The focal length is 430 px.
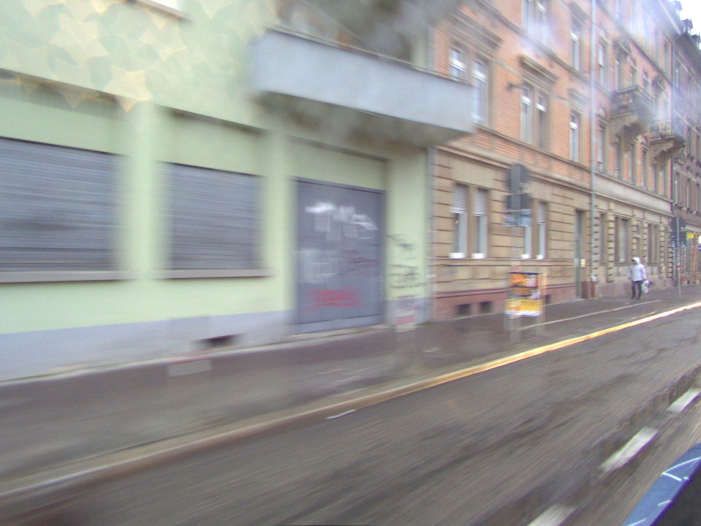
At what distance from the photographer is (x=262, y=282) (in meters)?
7.30

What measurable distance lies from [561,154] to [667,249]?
1480 centimetres

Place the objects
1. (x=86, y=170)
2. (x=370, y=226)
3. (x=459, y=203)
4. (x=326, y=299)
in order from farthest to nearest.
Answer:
1. (x=459, y=203)
2. (x=370, y=226)
3. (x=326, y=299)
4. (x=86, y=170)

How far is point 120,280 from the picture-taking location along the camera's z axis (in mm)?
5746

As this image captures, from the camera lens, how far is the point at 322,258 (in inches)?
331

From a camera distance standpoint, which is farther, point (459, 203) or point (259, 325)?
point (459, 203)

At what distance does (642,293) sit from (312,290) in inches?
645

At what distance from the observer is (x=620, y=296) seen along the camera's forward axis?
18044 mm

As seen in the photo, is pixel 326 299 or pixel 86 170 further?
pixel 326 299

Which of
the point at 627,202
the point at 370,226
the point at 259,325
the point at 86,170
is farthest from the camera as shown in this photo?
the point at 627,202

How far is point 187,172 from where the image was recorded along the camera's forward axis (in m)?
6.61

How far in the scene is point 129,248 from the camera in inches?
230

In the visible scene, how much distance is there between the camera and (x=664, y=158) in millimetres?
24895

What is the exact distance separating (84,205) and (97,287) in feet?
3.54

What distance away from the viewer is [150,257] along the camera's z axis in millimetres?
6043

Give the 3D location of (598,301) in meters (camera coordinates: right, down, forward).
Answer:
(8.71, 1.31, 15.84)

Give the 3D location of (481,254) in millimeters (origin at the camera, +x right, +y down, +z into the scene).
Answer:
(3676, -249, 12464)

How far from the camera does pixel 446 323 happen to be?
1014 centimetres

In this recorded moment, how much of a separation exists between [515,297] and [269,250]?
4.68 m

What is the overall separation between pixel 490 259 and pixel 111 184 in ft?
32.0

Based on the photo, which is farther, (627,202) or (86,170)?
(627,202)

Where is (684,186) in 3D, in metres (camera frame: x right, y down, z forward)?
(20.83, -4.58, 28.30)

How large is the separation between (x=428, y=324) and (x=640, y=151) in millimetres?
18325
